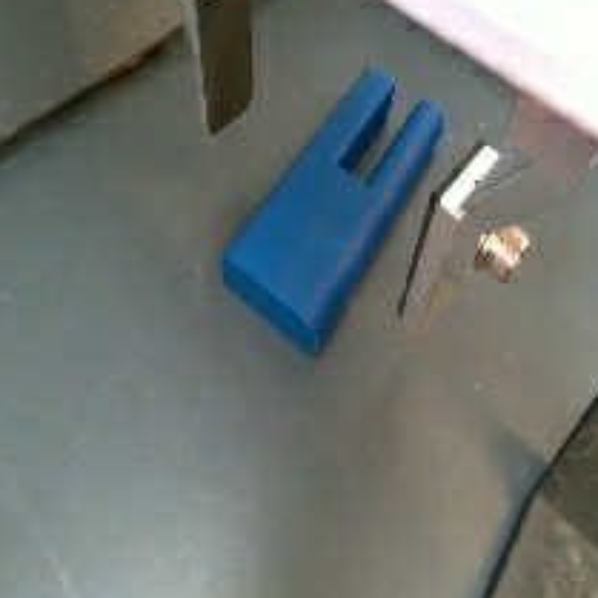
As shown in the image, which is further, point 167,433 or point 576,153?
point 167,433

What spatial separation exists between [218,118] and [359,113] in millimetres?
58

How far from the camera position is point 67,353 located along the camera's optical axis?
0.475 feet

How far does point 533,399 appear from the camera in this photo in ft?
0.489

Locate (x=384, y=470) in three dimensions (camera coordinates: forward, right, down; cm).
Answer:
(13.5, 2.6, 3.8)

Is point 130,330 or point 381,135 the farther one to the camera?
point 381,135

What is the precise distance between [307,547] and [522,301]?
0.336ft

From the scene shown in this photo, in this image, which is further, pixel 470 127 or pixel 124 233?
pixel 470 127

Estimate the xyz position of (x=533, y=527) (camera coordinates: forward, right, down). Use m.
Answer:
(0.124, 0.064, 0.047)

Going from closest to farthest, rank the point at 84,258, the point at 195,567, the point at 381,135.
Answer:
the point at 195,567
the point at 84,258
the point at 381,135

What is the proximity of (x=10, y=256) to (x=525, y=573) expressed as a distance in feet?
0.598

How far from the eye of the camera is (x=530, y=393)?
0.150m

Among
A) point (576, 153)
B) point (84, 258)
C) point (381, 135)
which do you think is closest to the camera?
point (576, 153)

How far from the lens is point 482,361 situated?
15.4 cm

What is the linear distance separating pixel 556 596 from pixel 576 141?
0.087 m

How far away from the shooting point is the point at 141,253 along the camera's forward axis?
0.164m

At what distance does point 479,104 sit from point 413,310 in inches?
4.81

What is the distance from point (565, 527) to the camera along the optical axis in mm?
125

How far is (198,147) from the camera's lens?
19.0 cm

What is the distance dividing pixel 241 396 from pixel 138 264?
55 millimetres

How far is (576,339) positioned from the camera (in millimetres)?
160

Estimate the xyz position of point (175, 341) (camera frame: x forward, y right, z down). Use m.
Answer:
(0.149, -0.041, 0.011)

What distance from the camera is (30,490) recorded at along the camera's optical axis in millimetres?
126
